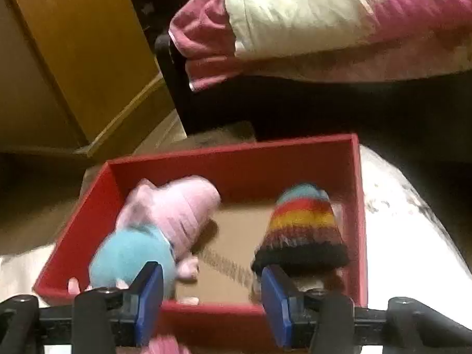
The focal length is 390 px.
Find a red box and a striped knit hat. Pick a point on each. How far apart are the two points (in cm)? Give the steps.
Red box: at (255, 171), depth ≈ 39.9 cm
Striped knit hat: at (301, 240), depth ≈ 29.8 cm
Gap in the image plane ≈ 6.2 cm
Depth gap = 39.9 - 29.8 = 10.1 cm
Distance = √(gap in the image plane² + depth gap²) = √(6.2² + 10.1²) = 11.9 cm
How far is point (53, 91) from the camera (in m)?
0.803
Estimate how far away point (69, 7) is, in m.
0.783
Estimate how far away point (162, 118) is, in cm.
116.2
